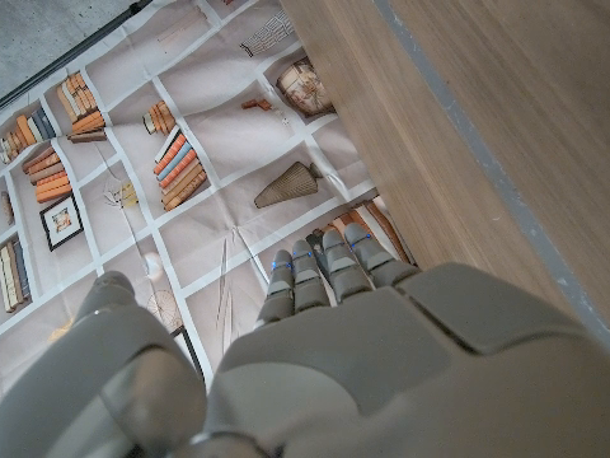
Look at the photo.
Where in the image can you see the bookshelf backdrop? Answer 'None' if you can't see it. (187, 166)
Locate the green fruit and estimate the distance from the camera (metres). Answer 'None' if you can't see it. None
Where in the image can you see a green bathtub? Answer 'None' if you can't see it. None
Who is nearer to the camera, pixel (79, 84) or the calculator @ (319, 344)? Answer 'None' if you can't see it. None
